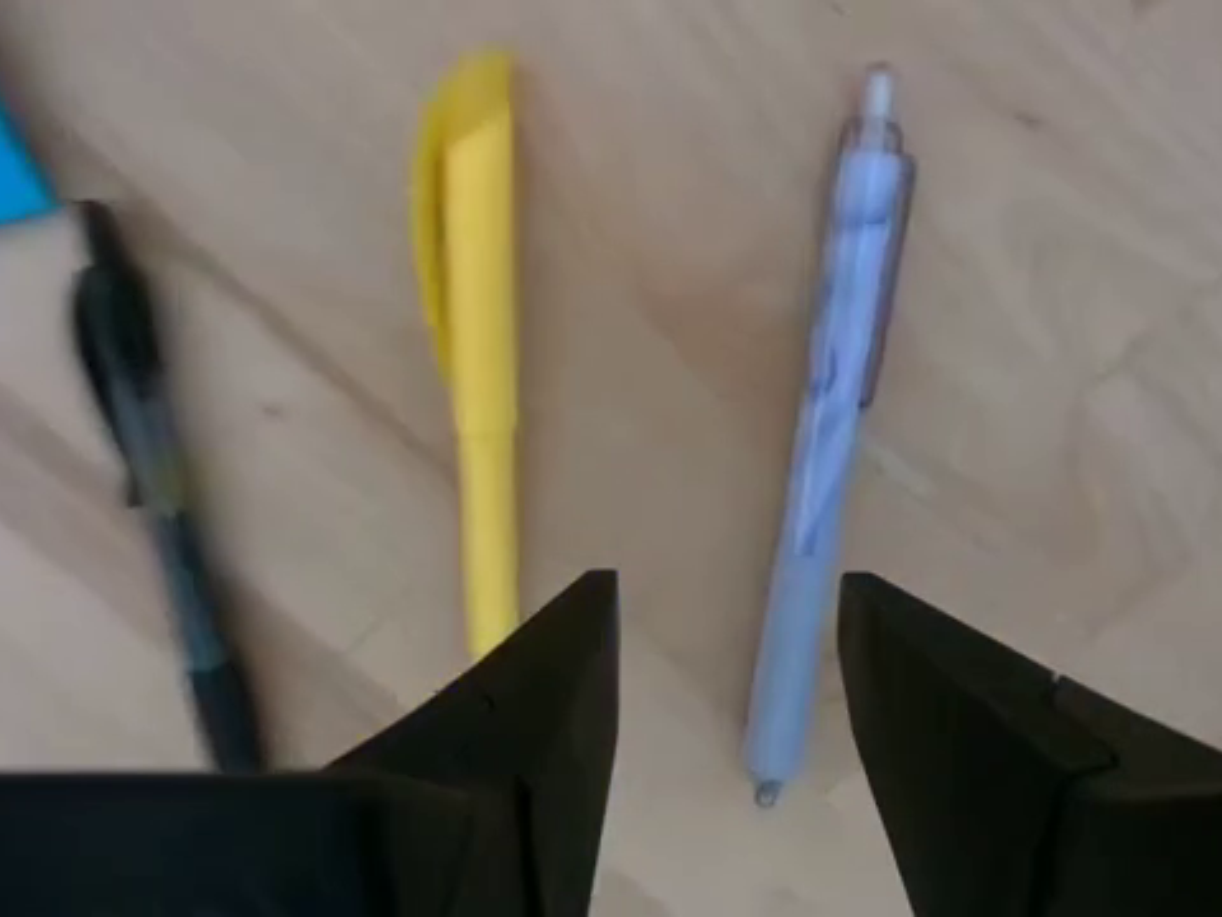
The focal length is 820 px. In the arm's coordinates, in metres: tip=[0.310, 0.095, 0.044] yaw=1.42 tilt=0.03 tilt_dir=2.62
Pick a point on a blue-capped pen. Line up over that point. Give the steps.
Blue-capped pen: pixel (877, 166)
Going straight down, the gripper lands at: (697, 465)
Offset right in the image ≈ 0.028 m
Offset up in the image ≈ 0.056 m
Image right, in the arm's axes = (cos(yaw), sin(yaw)) = (cos(1.42), sin(1.42)) = (0.150, 0.989)
Image up, in the arm's axes = (-sin(yaw), cos(yaw)) = (-0.989, 0.150)
Move = offset right · image right + offset up · image up = 0.028 · (0.150, 0.989) + 0.056 · (-0.989, 0.150) = (-0.051, 0.036) m
New position = tip + move = (0.310, 0.095) + (-0.051, 0.036) = (0.259, 0.131) m
Length of the move = √((-0.051)² + 0.036²) = 0.062 m
Already lined up (within 0.02 m)? 0.062 ≥ 0.02, so no
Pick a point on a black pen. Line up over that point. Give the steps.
Black pen: pixel (118, 342)
Going straight down, the gripper lands at: (697, 465)
Offset right in the image ≈ -0.104 m
Offset up in the image ≈ 0.026 m
Image right, in the arm's axes = (cos(yaw), sin(yaw)) = (cos(1.42), sin(1.42)) = (0.150, 0.989)
Image up, in the arm's axes = (-sin(yaw), cos(yaw)) = (-0.989, 0.150)
Move = offset right · image right + offset up · image up = -0.104 · (0.150, 0.989) + 0.026 · (-0.989, 0.150) = (-0.041, -0.099) m
New position = tip + move = (0.310, 0.095) + (-0.041, -0.099) = (0.269, -0.004) m
Length of the move = √((-0.041)² + (-0.099)²) = 0.107 m
Already lined up (within 0.02 m)? 0.107 ≥ 0.02, so no
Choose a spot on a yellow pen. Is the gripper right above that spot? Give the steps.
Yellow pen: pixel (464, 225)
Going straight down, the gripper lands at: (697, 465)
Offset right in the image ≈ -0.041 m
Offset up in the image ≈ 0.046 m
Image right, in the arm's axes = (cos(yaw), sin(yaw)) = (cos(1.42), sin(1.42)) = (0.150, 0.989)
Image up, in the arm's axes = (-sin(yaw), cos(yaw)) = (-0.989, 0.150)
Move = offset right · image right + offset up · image up = -0.041 · (0.150, 0.989) + 0.046 · (-0.989, 0.150) = (-0.052, -0.034) m
New position = tip + move = (0.310, 0.095) + (-0.052, -0.034) = (0.258, 0.061) m
Length of the move = √((-0.052)² + (-0.034)²) = 0.062 m
Lined up (within 0.02 m)? 0.062 ≥ 0.02, so no
